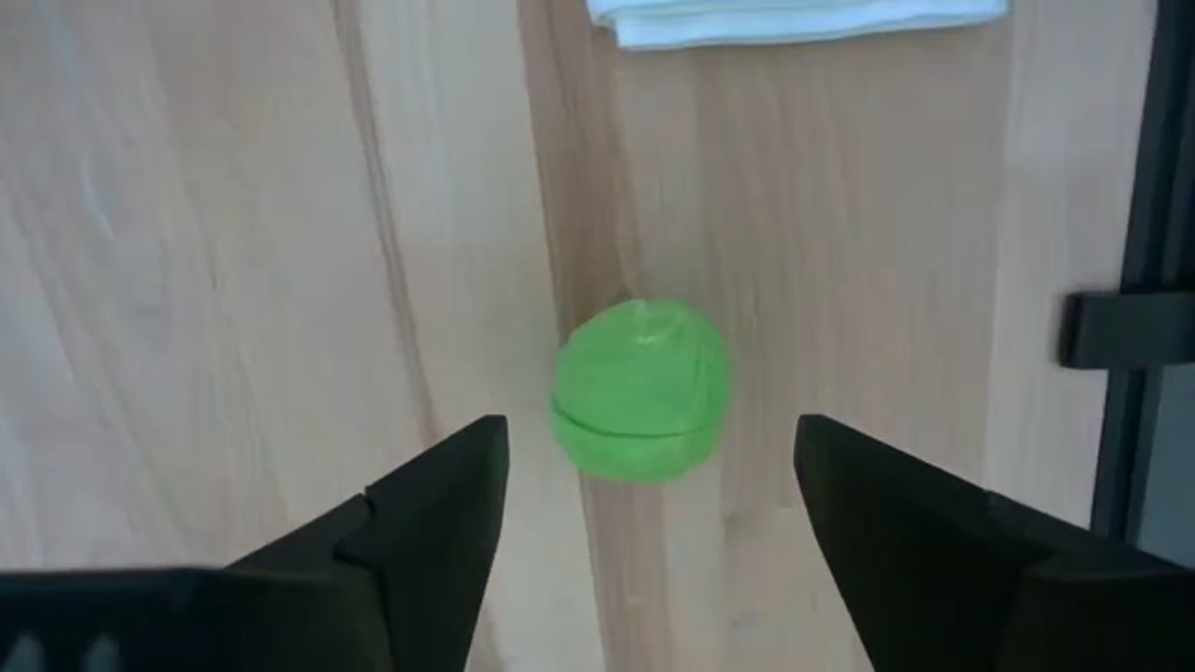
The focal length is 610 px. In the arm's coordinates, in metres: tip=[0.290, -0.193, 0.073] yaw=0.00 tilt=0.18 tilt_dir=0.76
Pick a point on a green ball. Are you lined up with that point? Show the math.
Green ball: pixel (639, 394)
Going straight down, the gripper lands at: (625, 387)
Error right in the picture ≈ 0.004 m
Error up in the picture ≈ -0.002 m
Picture right, in the arm's axes = (cos(yaw), sin(yaw)) = (cos(0.00), sin(0.00)) = (1.000, 0.000)
Picture up, in the arm's axes = (-sin(yaw), cos(yaw)) = (0.000, 1.000)
Move = error right * picture right + error up * picture up = 0.004 * (1.000, 0.000) + (-0.002) * (0.000, 1.000) = (0.004, -0.002) m
New position = tip + move = (0.290, -0.193) + (0.004, -0.002) = (0.294, -0.195) m
Distance to move = sqrt(0.004^2 + (-0.002)^2) = 0.004 m
Lined up (within 0.02 m)? 0.004 < 0.02, so yes
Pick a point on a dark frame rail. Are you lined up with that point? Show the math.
Dark frame rail: pixel (1134, 336)
Going straight down, the gripper lands at: (625, 387)
Error right in the picture ≈ 0.164 m
Error up in the picture ≈ 0.002 m
Picture right, in the arm's axes = (cos(yaw), sin(yaw)) = (cos(0.00), sin(0.00)) = (1.000, 0.000)
Picture up, in the arm's axes = (-sin(yaw), cos(yaw)) = (0.000, 1.000)
Move = error right * picture right + error up * picture up = 0.164 * (1.000, 0.000) + 0.002 * (0.000, 1.000) = (0.164, 0.002) m
New position = tip + move = (0.290, -0.193) + (0.164, 0.002) = (0.454, -0.191) m
Distance to move = sqrt(0.164^2 + 0.002^2) = 0.164 m
Lined up (within 0.02 m)? 0.164 >= 0.02, so no
